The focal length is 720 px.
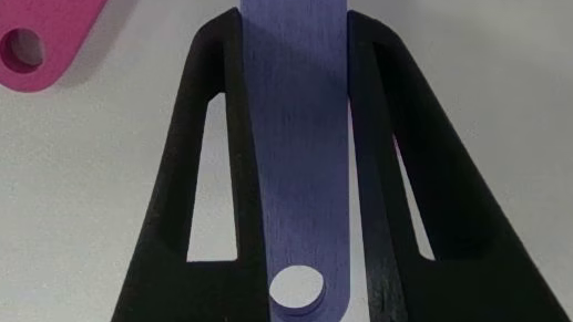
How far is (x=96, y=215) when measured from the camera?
0.154m

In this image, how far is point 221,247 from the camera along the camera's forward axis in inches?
6.18

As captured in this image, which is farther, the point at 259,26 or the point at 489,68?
the point at 489,68

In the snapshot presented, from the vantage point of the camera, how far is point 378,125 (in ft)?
0.335

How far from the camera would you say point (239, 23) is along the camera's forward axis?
12.1 centimetres

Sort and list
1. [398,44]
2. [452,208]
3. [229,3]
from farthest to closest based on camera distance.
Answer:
1. [229,3]
2. [398,44]
3. [452,208]

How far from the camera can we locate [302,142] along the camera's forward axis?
0.412 ft

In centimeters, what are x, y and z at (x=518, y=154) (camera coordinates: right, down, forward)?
(4.7, -0.2, 14.9)

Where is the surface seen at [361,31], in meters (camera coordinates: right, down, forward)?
(0.012, -0.022, 0.118)

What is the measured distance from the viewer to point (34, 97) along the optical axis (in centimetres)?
14.5

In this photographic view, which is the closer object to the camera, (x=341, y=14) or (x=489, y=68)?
(x=341, y=14)

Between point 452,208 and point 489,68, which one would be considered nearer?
point 452,208

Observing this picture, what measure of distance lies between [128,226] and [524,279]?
9.5 centimetres

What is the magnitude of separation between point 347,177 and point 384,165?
0.032m

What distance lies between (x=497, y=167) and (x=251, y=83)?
0.058m

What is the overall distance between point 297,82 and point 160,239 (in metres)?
0.046

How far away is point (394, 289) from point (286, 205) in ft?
0.154

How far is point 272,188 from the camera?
5.06 inches

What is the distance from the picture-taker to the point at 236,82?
0.111 m

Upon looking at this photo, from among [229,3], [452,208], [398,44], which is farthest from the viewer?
[229,3]

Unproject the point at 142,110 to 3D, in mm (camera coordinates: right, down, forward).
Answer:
(-30, -11, 146)

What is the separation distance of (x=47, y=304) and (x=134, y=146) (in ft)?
0.142

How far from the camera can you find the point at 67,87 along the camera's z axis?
0.472 ft
